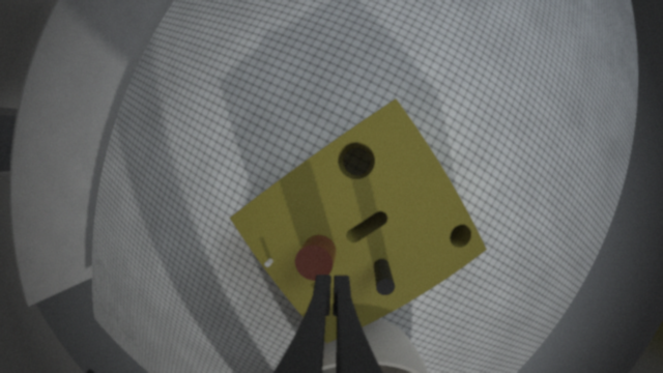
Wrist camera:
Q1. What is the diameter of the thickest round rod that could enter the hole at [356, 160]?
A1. 2.7cm

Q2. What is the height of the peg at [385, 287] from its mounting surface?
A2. 3.6cm

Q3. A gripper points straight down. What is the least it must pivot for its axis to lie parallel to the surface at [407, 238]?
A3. 90°

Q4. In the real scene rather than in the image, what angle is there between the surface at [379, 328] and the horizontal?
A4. 79°

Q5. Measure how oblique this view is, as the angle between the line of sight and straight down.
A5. 8°

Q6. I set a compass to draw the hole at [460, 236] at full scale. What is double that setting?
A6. 2.0cm

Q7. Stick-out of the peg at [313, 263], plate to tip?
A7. 2.6cm

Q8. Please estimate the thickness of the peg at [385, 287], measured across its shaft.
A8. 1.2cm

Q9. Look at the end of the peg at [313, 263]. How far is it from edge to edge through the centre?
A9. 2.7cm

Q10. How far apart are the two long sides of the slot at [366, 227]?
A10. 1.2cm

